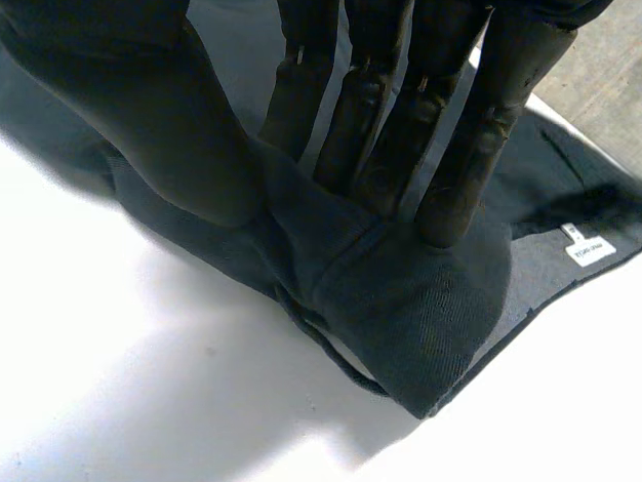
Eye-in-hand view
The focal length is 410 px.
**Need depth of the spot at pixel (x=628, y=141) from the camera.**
about 24.6 inches

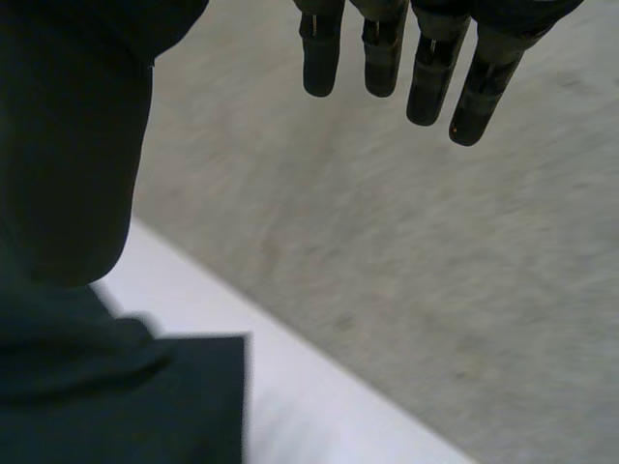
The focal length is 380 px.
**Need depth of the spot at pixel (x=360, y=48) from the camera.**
about 25.5 inches

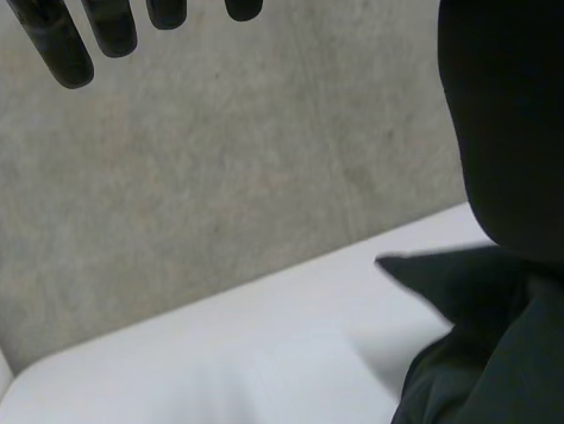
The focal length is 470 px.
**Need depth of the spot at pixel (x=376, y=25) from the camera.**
about 27.8 inches

